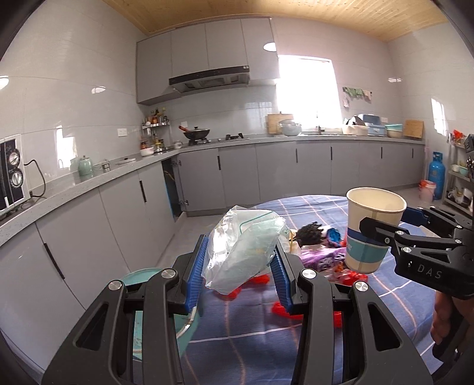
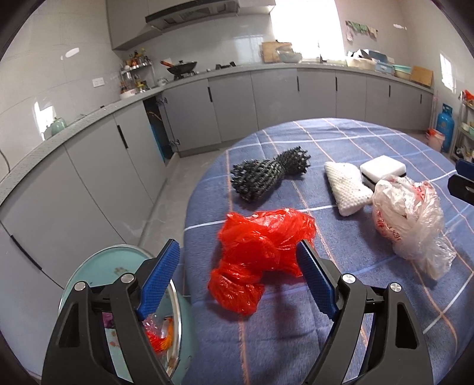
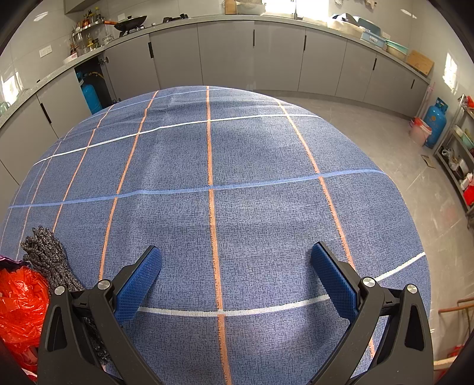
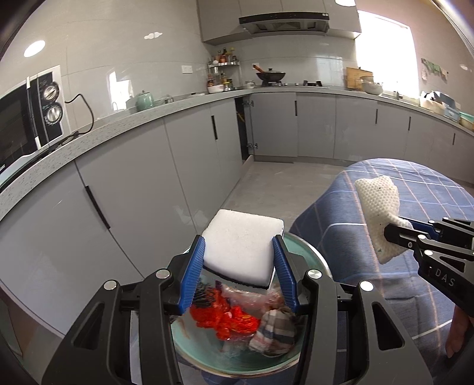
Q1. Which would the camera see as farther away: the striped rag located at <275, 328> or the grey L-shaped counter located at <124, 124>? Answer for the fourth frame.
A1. grey L-shaped counter

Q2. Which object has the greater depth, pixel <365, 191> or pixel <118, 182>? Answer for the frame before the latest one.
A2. pixel <118, 182>

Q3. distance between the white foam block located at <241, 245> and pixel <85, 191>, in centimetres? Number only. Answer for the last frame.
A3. 49

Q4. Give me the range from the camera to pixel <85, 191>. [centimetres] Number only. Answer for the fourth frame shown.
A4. 37

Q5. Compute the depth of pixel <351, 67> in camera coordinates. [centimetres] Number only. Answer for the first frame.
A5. 191

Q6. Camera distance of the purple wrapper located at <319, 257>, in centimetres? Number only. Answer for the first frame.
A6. 22

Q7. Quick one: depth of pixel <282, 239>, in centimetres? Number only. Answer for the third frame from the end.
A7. 12

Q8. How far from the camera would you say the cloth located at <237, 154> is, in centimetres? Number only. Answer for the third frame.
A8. 15

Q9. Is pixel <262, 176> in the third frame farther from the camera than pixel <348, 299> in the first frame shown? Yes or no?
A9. Yes.

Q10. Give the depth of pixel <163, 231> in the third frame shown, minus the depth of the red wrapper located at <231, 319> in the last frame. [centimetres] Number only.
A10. -11

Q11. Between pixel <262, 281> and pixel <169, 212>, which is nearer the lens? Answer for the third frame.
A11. pixel <262, 281>

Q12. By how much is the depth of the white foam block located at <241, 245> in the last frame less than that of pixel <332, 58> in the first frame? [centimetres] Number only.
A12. 178

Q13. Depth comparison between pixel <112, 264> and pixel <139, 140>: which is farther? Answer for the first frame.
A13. pixel <139, 140>

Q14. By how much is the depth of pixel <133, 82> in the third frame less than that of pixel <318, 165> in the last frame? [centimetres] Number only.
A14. 55

